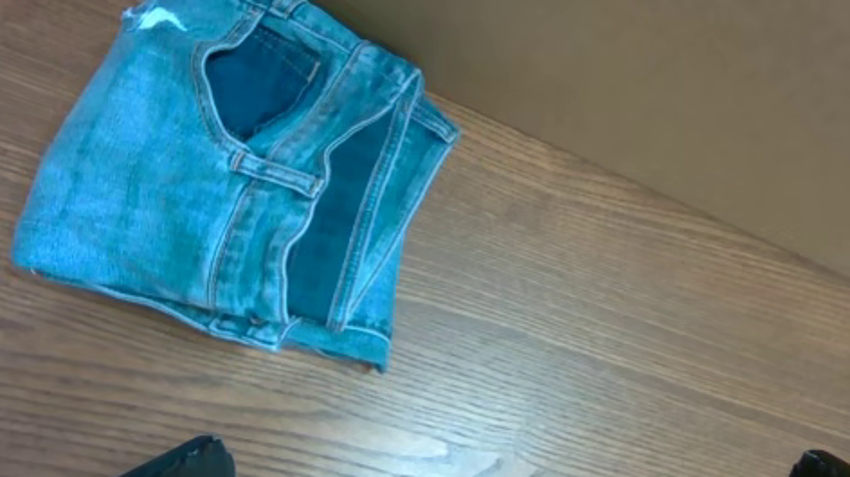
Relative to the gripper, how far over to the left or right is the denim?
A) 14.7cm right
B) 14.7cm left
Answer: B
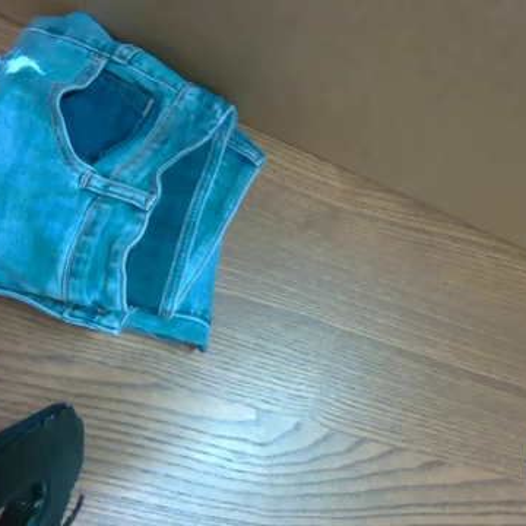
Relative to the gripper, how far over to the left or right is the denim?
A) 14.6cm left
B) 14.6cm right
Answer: A
